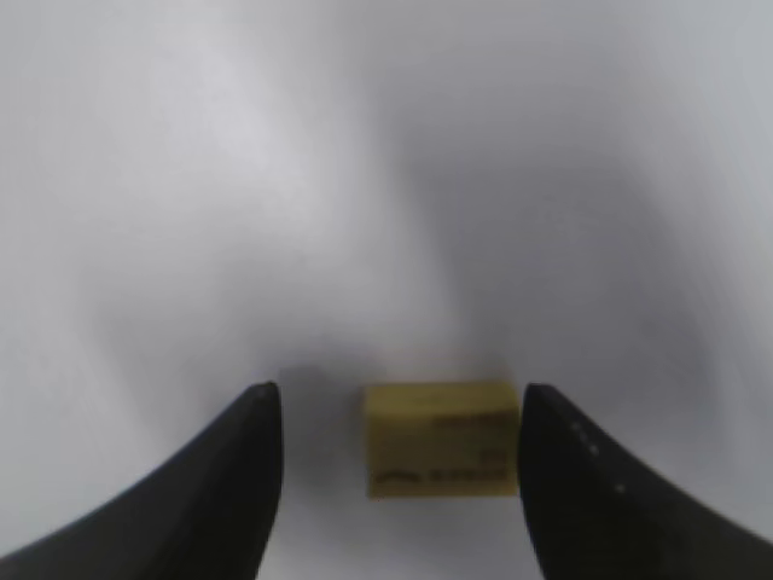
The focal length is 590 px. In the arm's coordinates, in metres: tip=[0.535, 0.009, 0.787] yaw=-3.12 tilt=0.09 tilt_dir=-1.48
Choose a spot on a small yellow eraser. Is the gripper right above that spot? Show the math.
Small yellow eraser: at (437, 439)
Spot straight below the gripper: (400, 433)
Error right in the picture ≈ 0.008 m
Error up in the picture ≈ -0.001 m
Picture right, in the arm's axes = (cos(yaw), sin(yaw)) = (cos(-3.12), sin(-3.12)) = (-1.000, -0.022)
Picture up, in the arm's axes = (-sin(yaw), cos(yaw)) = (0.022, -1.000)
Move = error right · picture right + error up · picture up = 0.008 · (-1.000, -0.022) + (-0.001) · (0.022, -1.000) = (-0.008, 0.001) m
New position = tip + move = (0.535, 0.009) + (-0.008, 0.001) = (0.527, 0.010) m
Distance to move = √((-0.008)² + 0.001²) = 0.008 m
Lined up (within 0.02 m)? 0.008 < 0.02, so yes
